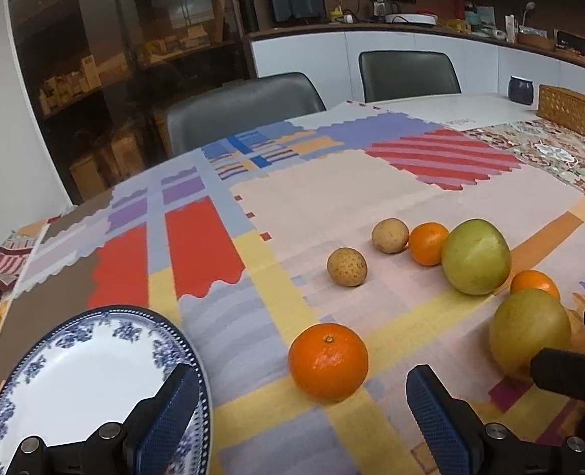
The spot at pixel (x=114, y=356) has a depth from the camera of 0.185m.
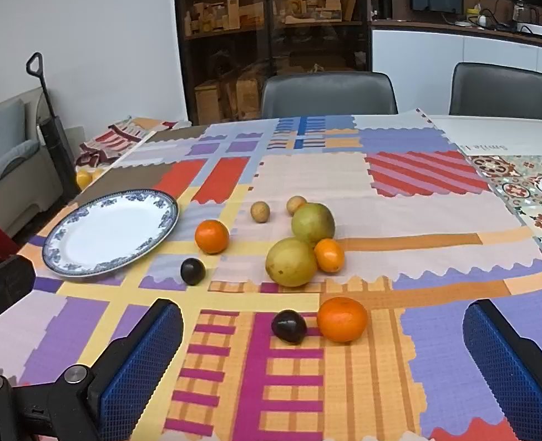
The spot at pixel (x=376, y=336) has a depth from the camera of 0.271m.
